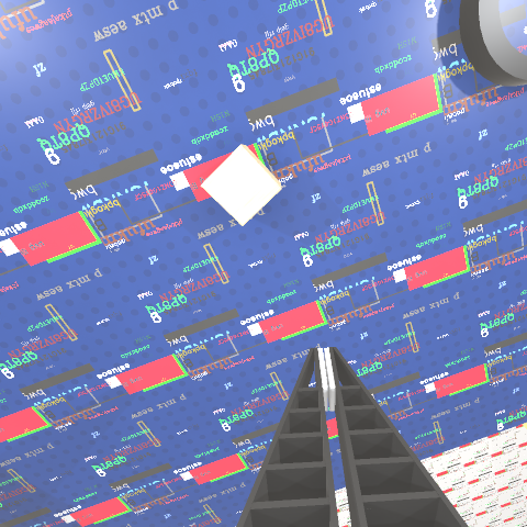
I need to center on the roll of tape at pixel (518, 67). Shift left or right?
right
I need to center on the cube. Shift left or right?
left
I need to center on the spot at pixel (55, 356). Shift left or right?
left
